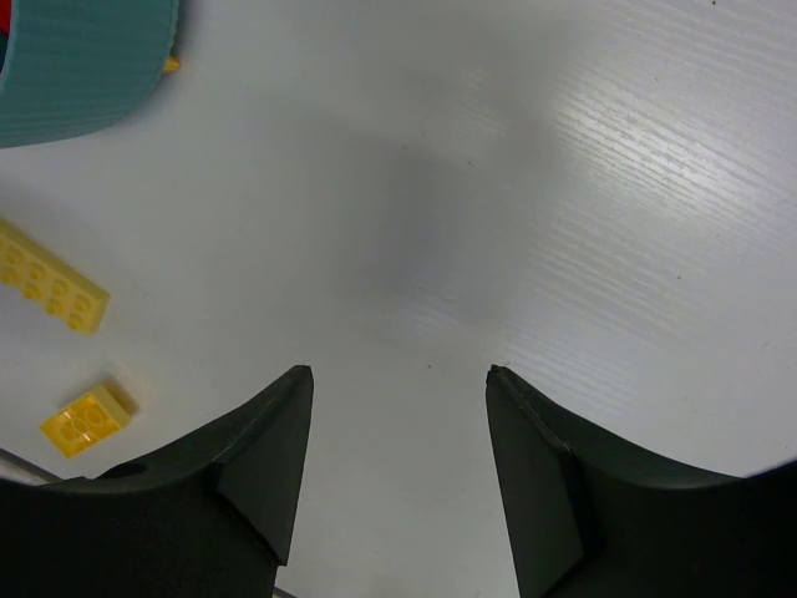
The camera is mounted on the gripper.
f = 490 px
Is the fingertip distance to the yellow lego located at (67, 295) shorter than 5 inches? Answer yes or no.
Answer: no
